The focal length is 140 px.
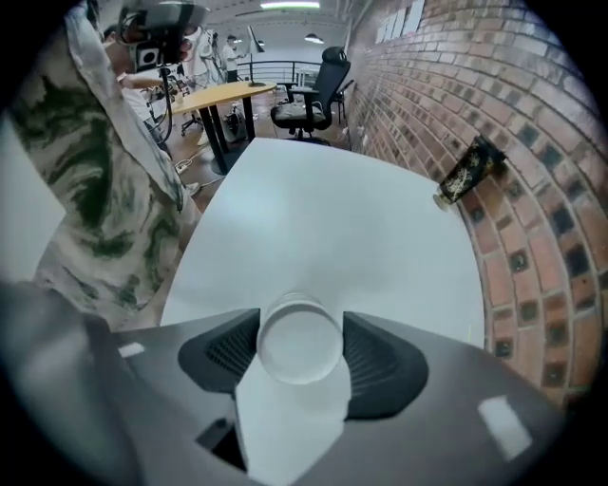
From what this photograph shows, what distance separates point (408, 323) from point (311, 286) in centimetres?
15.5

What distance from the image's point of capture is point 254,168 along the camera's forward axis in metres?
0.265

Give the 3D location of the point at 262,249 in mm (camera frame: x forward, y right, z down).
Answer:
(195, -58, 11)

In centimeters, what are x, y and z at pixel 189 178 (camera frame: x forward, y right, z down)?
(127.9, -127.7, -69.9)

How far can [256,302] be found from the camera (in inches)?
6.48

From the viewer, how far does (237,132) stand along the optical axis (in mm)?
1523

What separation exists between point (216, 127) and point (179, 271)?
188.0 centimetres

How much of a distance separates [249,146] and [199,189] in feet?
4.319

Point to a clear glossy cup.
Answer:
(298, 345)

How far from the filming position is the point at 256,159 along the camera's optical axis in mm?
277

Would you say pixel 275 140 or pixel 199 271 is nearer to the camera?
pixel 199 271

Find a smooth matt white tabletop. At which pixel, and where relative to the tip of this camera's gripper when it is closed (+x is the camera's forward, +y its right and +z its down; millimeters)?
[333,208], offset (130, 57, -109)

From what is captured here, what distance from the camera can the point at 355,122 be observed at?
149.1 centimetres

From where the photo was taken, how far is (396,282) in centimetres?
19.1

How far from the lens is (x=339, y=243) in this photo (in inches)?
8.26

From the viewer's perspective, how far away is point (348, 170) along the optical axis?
28.6 cm

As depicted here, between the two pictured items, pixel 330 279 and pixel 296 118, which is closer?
pixel 330 279

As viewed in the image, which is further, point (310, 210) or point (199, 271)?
point (310, 210)

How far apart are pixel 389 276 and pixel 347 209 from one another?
129 millimetres
